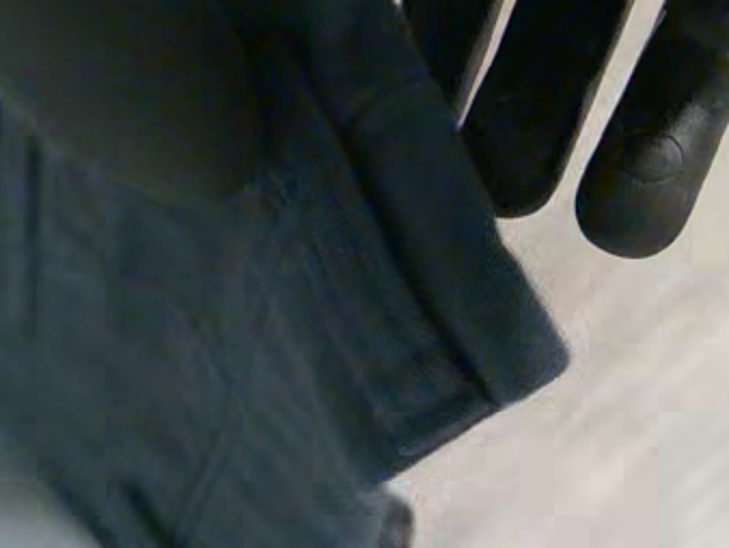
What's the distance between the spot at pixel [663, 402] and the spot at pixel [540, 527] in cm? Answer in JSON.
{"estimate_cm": 10.9}
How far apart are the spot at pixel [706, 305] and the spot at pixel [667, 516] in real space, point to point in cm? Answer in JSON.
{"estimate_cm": 12.8}
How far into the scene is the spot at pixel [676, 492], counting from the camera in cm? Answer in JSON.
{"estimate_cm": 50.7}
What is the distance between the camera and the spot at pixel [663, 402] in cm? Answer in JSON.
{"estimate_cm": 51.0}
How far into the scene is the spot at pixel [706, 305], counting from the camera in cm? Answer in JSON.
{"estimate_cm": 50.3}
